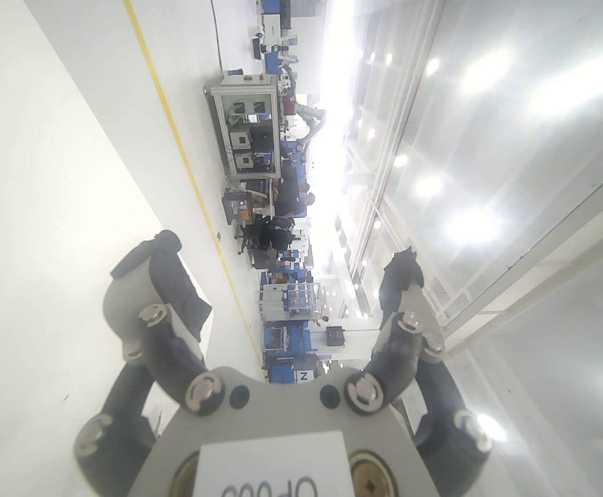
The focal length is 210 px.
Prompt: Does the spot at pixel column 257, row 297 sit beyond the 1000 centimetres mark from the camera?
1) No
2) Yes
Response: 1

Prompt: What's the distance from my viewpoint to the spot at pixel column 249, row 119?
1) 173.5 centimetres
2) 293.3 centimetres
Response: 2

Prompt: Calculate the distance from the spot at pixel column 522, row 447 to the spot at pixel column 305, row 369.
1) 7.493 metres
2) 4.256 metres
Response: 2

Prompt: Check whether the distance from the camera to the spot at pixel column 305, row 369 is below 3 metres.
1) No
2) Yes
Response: 1

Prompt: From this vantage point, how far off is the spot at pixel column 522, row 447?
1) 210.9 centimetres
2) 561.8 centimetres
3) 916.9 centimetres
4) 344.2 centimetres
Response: 4

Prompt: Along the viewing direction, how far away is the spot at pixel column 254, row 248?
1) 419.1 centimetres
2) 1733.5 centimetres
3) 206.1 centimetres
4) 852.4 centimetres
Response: 1

